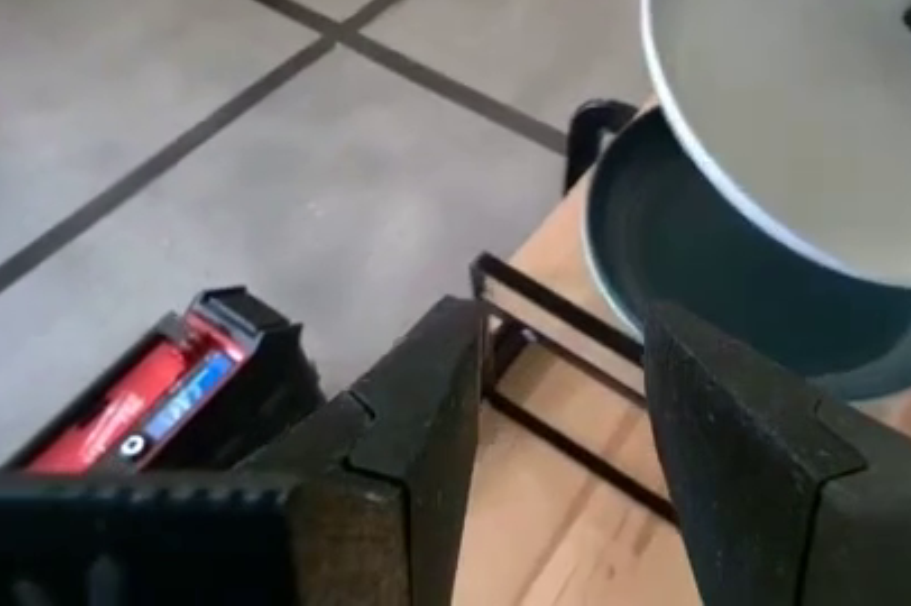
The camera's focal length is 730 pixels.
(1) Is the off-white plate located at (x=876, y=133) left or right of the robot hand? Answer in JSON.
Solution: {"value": "right"}
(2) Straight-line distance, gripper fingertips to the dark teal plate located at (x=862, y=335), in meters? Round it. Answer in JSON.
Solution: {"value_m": 0.29}
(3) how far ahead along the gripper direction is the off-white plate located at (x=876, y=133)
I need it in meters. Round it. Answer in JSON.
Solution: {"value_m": 0.22}
